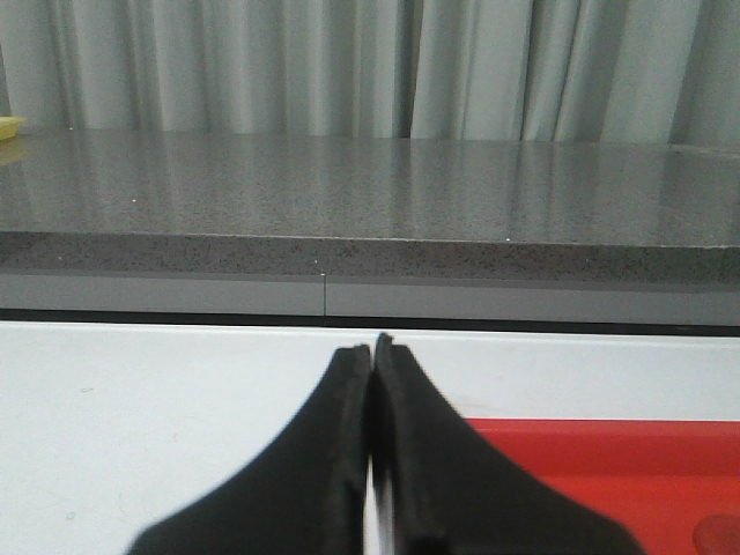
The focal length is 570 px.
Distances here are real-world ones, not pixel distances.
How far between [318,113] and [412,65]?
0.209m

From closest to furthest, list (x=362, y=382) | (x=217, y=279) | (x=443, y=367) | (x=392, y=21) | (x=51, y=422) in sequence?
1. (x=362, y=382)
2. (x=51, y=422)
3. (x=443, y=367)
4. (x=217, y=279)
5. (x=392, y=21)

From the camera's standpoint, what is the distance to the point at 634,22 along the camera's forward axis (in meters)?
1.088

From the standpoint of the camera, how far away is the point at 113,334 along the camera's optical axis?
1.842 feet

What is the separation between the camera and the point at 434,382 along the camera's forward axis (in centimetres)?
49.2

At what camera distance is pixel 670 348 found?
0.547 meters

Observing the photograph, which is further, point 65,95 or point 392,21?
point 65,95

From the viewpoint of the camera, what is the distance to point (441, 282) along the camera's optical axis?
22.39 inches

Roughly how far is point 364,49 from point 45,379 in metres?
0.846

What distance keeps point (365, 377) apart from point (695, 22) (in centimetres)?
122.1

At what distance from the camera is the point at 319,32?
107.4 cm

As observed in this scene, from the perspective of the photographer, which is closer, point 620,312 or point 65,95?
point 620,312

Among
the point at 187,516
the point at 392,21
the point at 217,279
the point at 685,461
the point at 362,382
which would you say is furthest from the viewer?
the point at 392,21

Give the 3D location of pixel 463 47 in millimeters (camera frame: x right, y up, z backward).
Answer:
(179, 397, -1110)

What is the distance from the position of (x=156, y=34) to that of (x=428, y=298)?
0.819m

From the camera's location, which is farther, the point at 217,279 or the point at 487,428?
the point at 217,279

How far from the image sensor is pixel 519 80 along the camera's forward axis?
1096 millimetres

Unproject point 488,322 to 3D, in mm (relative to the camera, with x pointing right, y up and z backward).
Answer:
(123, -73, -593)

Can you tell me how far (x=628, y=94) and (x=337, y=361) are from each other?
1.209 meters

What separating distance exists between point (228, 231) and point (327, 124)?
2.103ft

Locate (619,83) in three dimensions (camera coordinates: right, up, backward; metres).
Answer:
(0.495, 0.335, -1.139)

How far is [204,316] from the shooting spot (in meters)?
0.592

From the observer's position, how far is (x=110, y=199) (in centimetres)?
66.6
